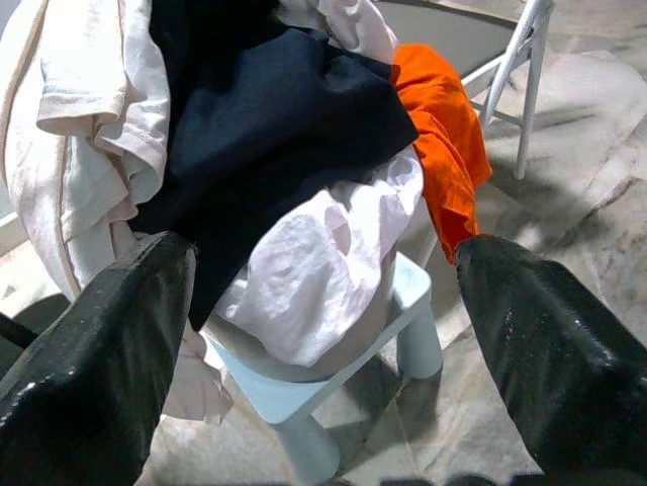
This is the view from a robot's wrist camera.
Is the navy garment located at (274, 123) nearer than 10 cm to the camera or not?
no

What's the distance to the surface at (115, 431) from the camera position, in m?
roughly 0.063 m

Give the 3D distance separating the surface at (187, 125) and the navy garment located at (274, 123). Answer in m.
roughly 0.049 m

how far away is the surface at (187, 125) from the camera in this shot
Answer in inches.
roughly 9.1 in

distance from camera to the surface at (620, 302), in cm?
roughly 81.6 cm

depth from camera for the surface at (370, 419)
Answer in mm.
roughly 754 mm

